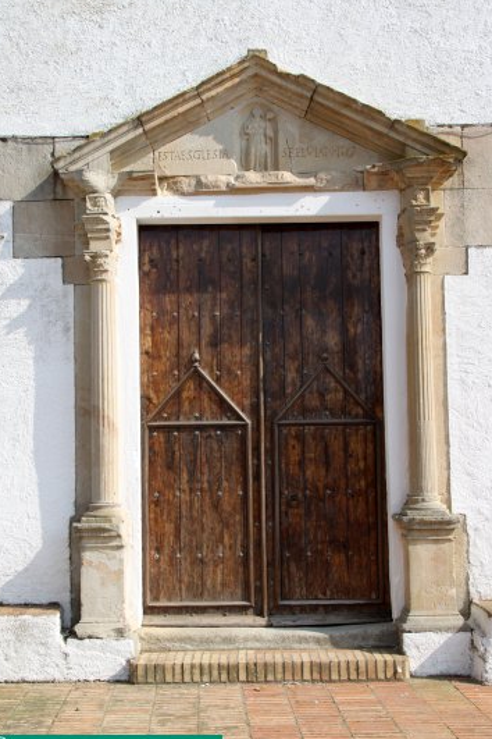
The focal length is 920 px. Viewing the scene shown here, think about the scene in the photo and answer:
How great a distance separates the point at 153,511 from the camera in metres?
6.12

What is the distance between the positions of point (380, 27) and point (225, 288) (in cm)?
203

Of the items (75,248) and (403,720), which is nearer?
(403,720)

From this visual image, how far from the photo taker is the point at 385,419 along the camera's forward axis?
6.12 meters

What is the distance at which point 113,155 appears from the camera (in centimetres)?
602

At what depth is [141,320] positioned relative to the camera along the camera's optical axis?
6218mm

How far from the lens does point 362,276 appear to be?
20.6 ft

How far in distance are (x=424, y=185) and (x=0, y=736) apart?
4087 millimetres

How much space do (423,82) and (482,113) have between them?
45 cm

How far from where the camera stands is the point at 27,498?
6.00 meters

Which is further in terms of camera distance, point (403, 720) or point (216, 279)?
point (216, 279)

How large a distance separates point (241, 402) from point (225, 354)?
0.34 m

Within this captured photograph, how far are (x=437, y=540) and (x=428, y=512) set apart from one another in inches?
7.5

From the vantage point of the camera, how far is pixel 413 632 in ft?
18.9

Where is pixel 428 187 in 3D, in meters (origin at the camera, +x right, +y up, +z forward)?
(1.18, 1.18, 6.00)

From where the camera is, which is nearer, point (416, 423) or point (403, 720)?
point (403, 720)

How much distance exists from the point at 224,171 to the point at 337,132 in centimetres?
79

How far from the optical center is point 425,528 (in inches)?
229

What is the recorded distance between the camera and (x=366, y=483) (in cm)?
617

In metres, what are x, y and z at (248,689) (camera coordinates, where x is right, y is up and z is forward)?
(0.01, -1.90, 5.48)

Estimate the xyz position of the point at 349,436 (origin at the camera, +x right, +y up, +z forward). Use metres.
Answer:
(0.69, -0.45, 6.19)
